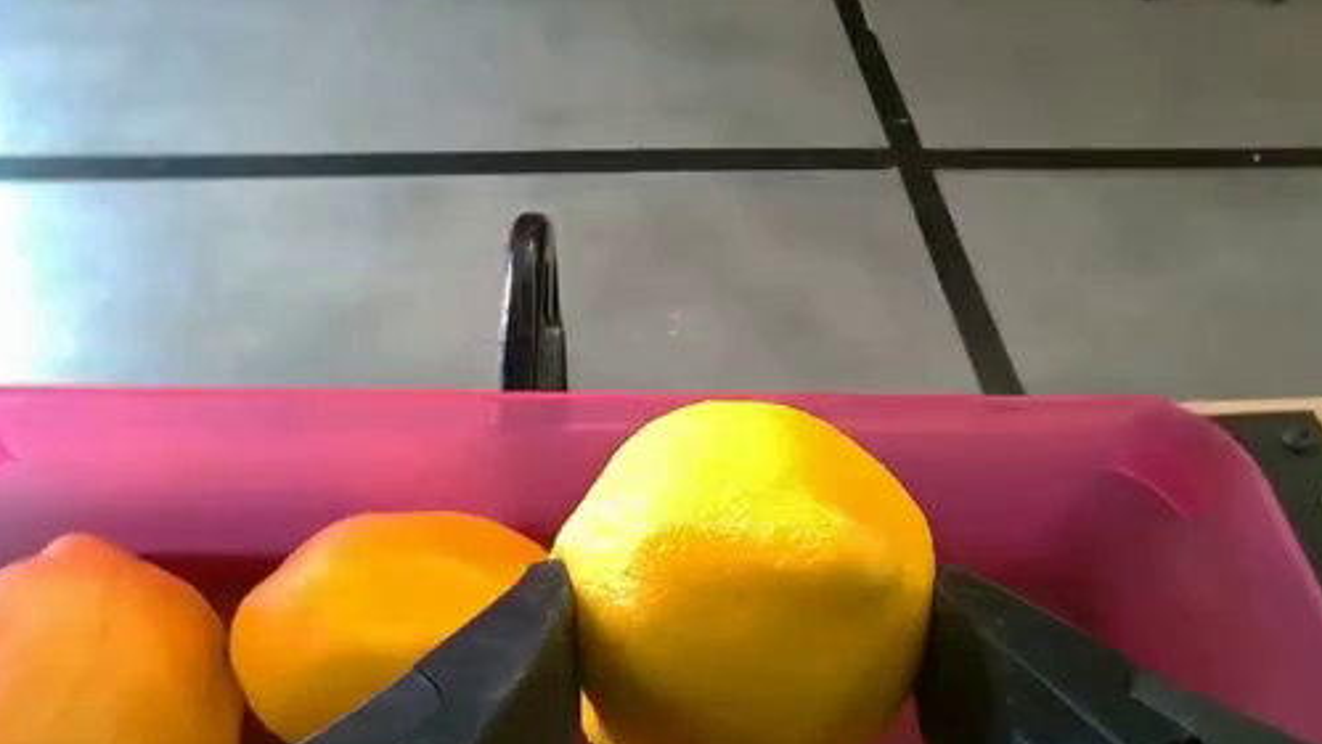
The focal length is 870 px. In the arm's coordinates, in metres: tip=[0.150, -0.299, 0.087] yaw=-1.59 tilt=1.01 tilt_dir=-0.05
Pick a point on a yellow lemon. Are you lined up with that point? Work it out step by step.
Yellow lemon: pixel (743, 602)
Spot straight below the gripper: (764, 597)
Error right in the picture ≈ -0.005 m
Error up in the picture ≈ -0.009 m
Picture right, in the arm's axes = (cos(yaw), sin(yaw)) = (cos(-1.59), sin(-1.59)) = (-0.019, -1.000)
Picture up, in the arm's axes = (-sin(yaw), cos(yaw)) = (1.000, -0.019)
Move = error right × picture right + error up × picture up = -0.005 × (-0.019, -1.000) + (-0.009) × (1.000, -0.019) = (-0.009, 0.005) m
Goal = tip + move = (0.150, -0.299) + (-0.009, 0.005) = (0.141, -0.294) m
Distance to move = √((-0.009)² + 0.005²) = 0.010 m
Lined up (within 0.02 m)? 0.010 < 0.02, so yes
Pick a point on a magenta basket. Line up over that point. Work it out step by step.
Magenta basket: pixel (1066, 512)
Spot straight below the gripper: (764, 597)
Error right in the picture ≈ 0.079 m
Error up in the picture ≈ 0.056 m
Picture right, in the arm's axes = (cos(yaw), sin(yaw)) = (cos(-1.59), sin(-1.59)) = (-0.019, -1.000)
Picture up, in the arm's axes = (-sin(yaw), cos(yaw)) = (1.000, -0.019)
Move = error right × picture right + error up × picture up = 0.079 × (-0.019, -1.000) + 0.056 × (1.000, -0.019) = (0.054, -0.080) m
Goal = tip + move = (0.150, -0.299) + (0.054, -0.080) = (0.204, -0.379) m
Distance to move = √(0.054² + (-0.080)²) = 0.097 m
Lined up already (within 0.02 m)? 0.097 ≥ 0.02, so no
